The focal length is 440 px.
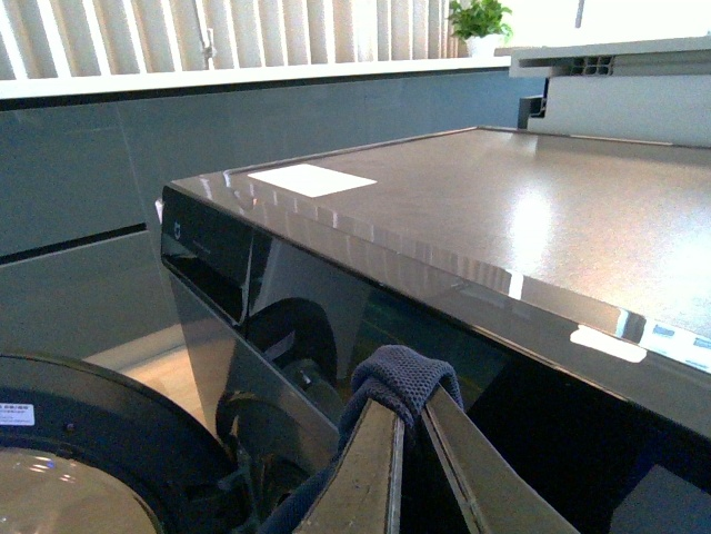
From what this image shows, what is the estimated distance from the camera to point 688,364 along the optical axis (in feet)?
0.490

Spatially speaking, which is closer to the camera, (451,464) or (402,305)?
(451,464)

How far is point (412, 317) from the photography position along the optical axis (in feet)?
0.649

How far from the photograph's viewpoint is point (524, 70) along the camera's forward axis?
66.2cm

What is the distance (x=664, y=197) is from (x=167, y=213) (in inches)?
17.52

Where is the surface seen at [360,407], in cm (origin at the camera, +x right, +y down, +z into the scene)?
(0.1, 2.7, 8.7)

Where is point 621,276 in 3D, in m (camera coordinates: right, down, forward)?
(0.133, 0.002, 0.220)

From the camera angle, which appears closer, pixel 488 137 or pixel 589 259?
pixel 589 259

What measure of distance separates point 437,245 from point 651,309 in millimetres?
114

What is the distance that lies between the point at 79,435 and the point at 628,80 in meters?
0.778

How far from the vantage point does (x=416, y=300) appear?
197mm

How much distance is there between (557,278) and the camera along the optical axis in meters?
0.219

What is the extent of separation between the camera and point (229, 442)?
0.524 meters

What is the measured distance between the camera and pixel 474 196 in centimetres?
36.8

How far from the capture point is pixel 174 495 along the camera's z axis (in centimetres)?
49.5

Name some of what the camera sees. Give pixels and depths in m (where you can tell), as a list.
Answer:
- clothes (399,375): 0.087 m
- white label (311,180)

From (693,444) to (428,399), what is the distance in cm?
9.2

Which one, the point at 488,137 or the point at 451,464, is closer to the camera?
the point at 451,464
